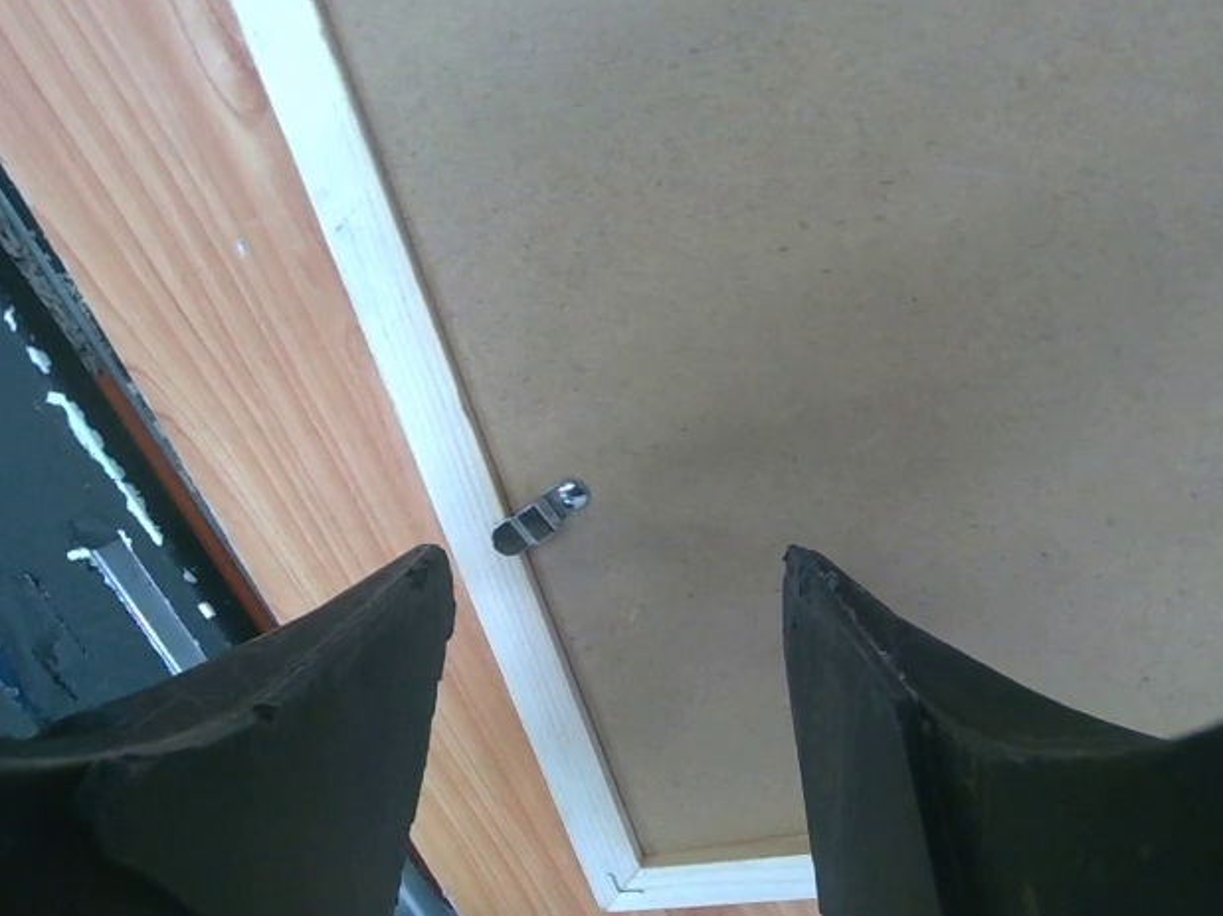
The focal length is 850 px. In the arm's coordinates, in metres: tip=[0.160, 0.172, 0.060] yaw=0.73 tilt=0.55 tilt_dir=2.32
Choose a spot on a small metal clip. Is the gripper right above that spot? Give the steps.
Small metal clip: pixel (535, 521)
Going straight down, the gripper lands at: (617, 492)
Error right in the picture ≈ -0.018 m
Error up in the picture ≈ -0.007 m
Picture right, in the arm's axes = (cos(yaw), sin(yaw)) = (cos(0.73), sin(0.73)) = (0.745, 0.667)
Picture up, in the arm's axes = (-sin(yaw), cos(yaw)) = (-0.667, 0.745)
Move = error right × picture right + error up × picture up = -0.018 × (0.745, 0.667) + (-0.007) × (-0.667, 0.745) = (-0.009, -0.017) m
Target = tip + move = (0.160, 0.172) + (-0.009, -0.017) = (0.151, 0.155) m
Distance to move = √((-0.009)² + (-0.017)²) = 0.019 m
Lined up (within 0.02 m)? 0.019 < 0.02, so yes
